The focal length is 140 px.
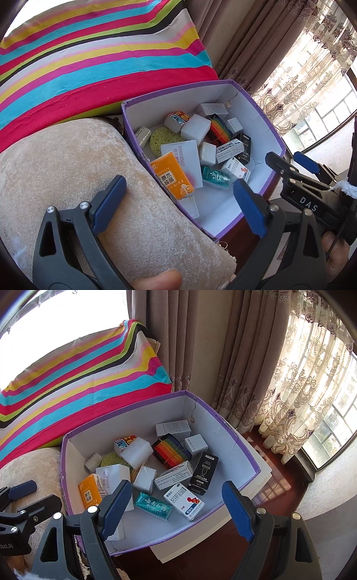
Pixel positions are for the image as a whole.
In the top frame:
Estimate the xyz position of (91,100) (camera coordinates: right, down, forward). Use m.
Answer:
(-0.139, -0.062, 0.178)

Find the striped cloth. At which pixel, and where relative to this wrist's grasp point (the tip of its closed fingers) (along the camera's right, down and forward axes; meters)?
(89,56), offset (-0.218, -0.236, 0.100)

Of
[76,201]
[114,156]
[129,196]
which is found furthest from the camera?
[114,156]

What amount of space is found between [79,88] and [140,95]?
0.117m

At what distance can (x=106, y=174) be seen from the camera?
0.331 feet

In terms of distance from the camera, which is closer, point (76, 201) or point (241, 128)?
point (76, 201)

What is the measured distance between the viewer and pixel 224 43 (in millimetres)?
713

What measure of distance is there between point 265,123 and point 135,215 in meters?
0.353

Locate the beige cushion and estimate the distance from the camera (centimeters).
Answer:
(67,160), 8.8 centimeters

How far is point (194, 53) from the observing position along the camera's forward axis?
35.3 cm

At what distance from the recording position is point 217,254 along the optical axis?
8.7cm

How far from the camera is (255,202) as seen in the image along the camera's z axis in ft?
0.239

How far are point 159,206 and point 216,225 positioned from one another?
0.136m

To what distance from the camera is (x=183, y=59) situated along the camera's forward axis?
1.054 feet

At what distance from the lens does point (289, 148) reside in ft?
3.312

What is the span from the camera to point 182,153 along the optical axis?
239 millimetres

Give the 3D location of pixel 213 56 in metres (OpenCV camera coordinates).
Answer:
(0.222, -0.562, 0.793)

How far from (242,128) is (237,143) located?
8.2cm
